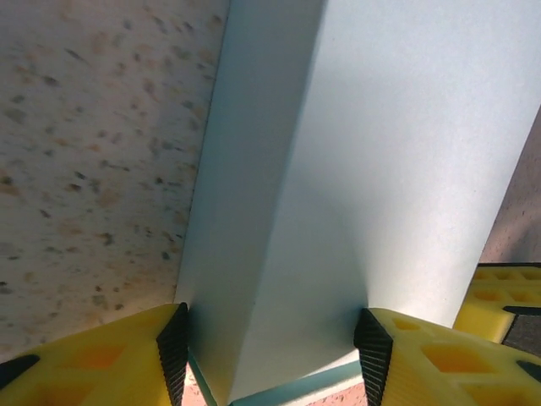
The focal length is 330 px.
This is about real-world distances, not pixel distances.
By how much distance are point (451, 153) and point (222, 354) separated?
0.082 metres

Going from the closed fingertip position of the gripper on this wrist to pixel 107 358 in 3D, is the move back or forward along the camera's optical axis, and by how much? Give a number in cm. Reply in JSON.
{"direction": "back", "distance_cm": 2.5}

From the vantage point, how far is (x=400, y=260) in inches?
3.76

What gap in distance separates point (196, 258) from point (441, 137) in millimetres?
74

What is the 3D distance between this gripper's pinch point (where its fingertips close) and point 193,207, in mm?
40

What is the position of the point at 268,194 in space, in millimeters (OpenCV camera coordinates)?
(0, -2, 69)

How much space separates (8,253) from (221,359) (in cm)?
5.5

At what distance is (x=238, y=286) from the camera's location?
0.247 ft

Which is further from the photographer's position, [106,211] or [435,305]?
[435,305]

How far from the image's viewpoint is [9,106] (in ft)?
0.221

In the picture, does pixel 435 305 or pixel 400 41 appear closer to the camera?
pixel 400 41

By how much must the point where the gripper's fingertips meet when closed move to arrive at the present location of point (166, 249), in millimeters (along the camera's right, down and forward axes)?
(-32, -21, 3)

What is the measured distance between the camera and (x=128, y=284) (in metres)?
0.093

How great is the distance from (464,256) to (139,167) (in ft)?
0.366

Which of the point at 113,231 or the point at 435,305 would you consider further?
the point at 435,305

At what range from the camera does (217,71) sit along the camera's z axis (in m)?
0.088

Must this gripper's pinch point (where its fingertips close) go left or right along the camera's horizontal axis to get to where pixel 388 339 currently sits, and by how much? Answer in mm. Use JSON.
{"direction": "right", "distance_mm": 24}

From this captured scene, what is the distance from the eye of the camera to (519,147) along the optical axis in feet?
0.371

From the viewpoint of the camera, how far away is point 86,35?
0.071m

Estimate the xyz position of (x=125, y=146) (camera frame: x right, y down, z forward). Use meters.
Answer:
(-0.036, -0.014, 0.082)

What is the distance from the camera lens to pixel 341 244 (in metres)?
0.080

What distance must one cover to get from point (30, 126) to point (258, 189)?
0.167 feet

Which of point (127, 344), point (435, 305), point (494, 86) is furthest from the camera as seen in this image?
point (435, 305)

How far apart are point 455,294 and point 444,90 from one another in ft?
0.256

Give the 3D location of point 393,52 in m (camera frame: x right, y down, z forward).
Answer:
(0.026, -0.032, 0.070)

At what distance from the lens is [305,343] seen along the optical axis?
0.085m

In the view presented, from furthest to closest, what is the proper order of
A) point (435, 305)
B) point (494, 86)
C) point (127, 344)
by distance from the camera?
point (435, 305) > point (494, 86) > point (127, 344)
